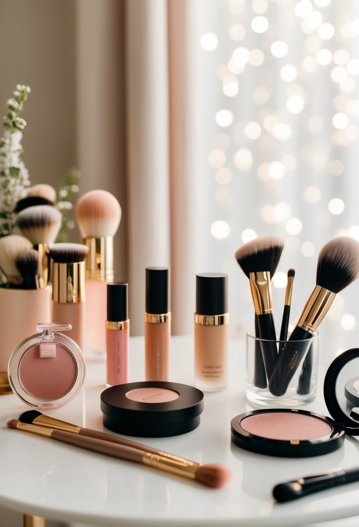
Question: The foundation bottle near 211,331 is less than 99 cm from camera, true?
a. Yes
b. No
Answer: a.

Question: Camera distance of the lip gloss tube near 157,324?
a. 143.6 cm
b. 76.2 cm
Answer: b.

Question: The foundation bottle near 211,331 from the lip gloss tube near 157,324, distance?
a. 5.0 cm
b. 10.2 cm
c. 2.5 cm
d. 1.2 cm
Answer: a.

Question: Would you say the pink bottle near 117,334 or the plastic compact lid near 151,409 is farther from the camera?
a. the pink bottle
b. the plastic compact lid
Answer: a.

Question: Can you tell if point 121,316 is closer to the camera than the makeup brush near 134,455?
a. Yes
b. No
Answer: b.

